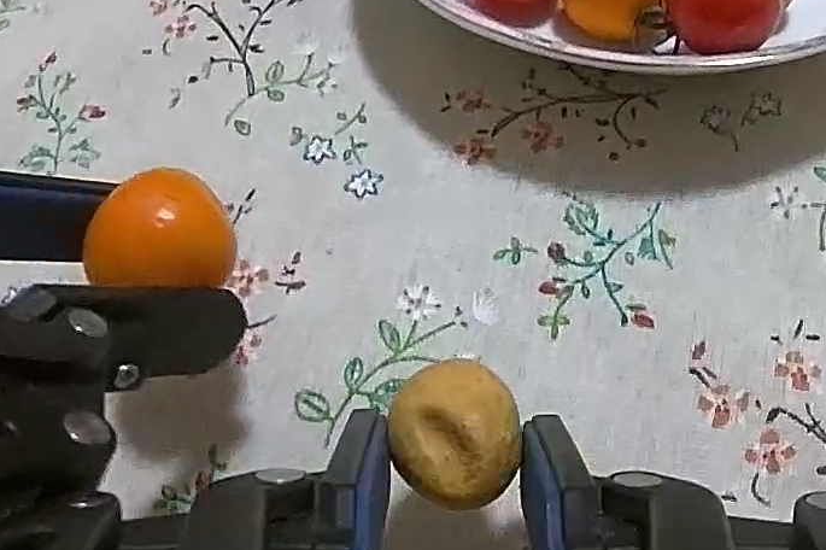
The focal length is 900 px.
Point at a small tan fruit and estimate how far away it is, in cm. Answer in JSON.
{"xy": [451, 415], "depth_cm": 13.8}
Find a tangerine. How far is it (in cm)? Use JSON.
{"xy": [163, 230], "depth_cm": 17.3}
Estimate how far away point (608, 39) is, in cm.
23.7
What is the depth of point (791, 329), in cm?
20.0
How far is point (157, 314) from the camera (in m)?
0.159
